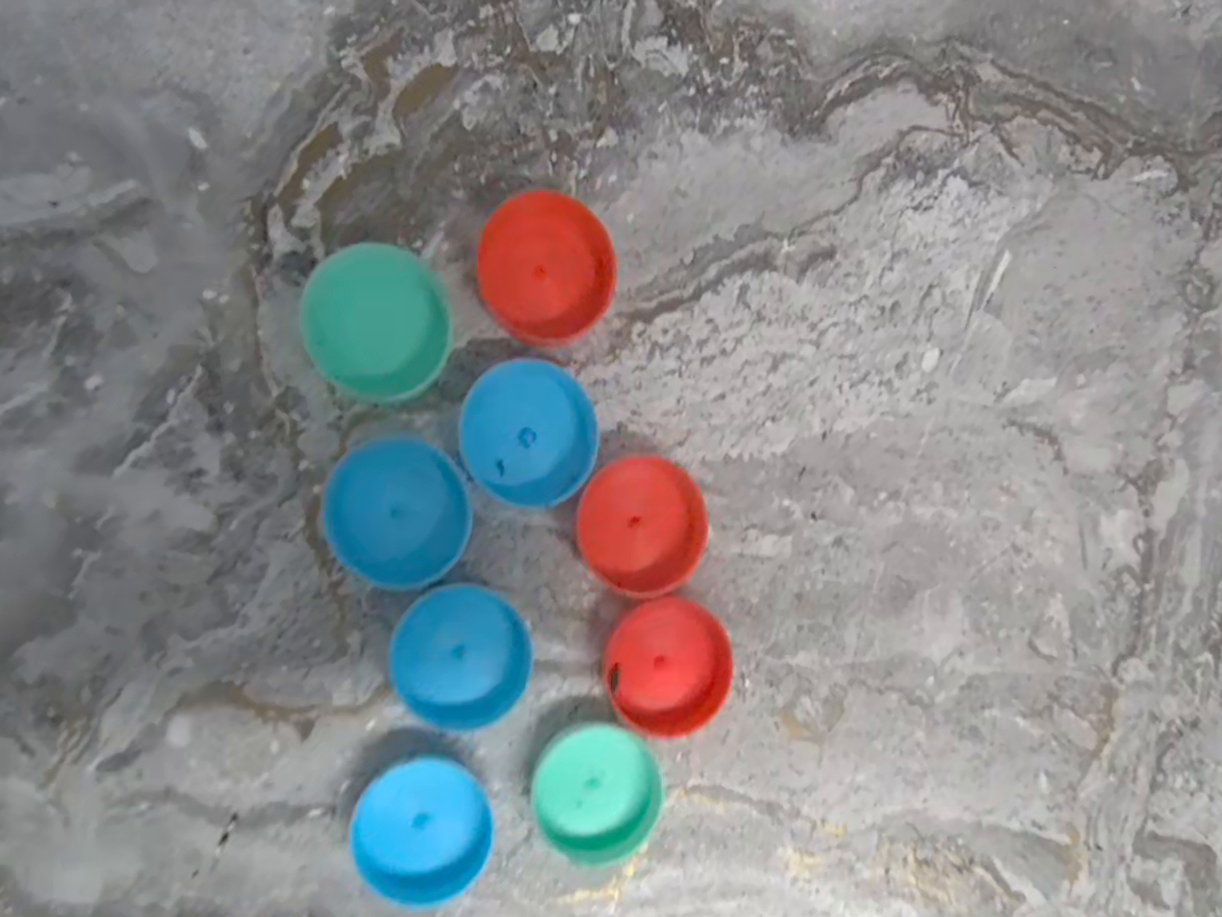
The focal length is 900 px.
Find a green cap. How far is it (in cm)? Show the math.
Location: (594, 772)
Opposite edges: (580, 725), (615, 862)
Apparent size = sqrt((615 - 580)^2 + (862 - 725)^2) = 141 px
Real size: about 2.7 cm
Distance = focal length * real size / apparent size = 900 * 2.7 / 141 = 17.2 cm
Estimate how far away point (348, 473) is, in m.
0.164
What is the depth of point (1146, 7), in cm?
21.0
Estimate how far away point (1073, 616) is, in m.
0.211
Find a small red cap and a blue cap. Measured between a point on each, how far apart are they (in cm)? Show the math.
Small red cap: pixel (638, 526), depth: about 18.1 cm
Blue cap: pixel (398, 510), depth: about 16.8 cm
Offset across the image: about 4.4 cm
Depth offset = 18.1 - 16.8 = 1.3 cm
Distance = sqrt(offset across the image^2 + depth offset^2) = sqrt(4.4^2 + 1.3^2) = 4.6 cm
